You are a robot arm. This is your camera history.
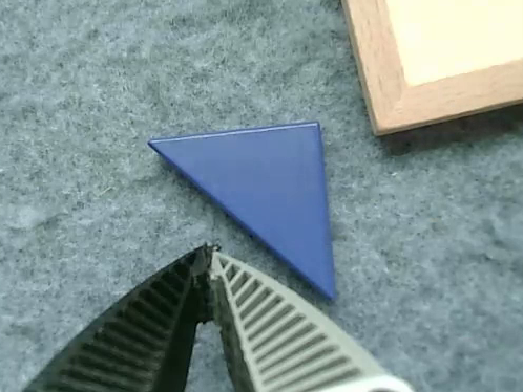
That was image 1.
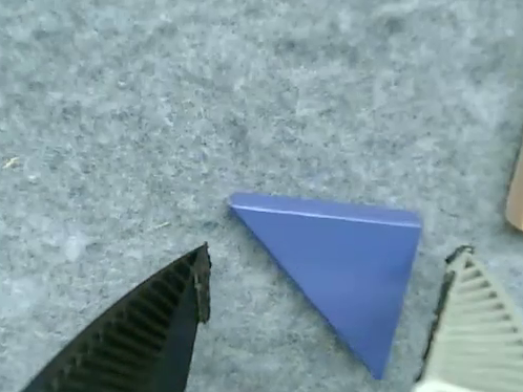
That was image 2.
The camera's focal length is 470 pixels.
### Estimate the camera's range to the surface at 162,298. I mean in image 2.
approx. 105 millimetres

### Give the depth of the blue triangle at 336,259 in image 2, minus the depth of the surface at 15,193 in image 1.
-24 millimetres

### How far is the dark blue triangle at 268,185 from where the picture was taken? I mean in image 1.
approx. 122 millimetres

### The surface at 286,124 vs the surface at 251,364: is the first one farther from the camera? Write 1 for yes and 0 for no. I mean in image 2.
0

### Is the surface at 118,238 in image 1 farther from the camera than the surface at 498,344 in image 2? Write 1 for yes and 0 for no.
1

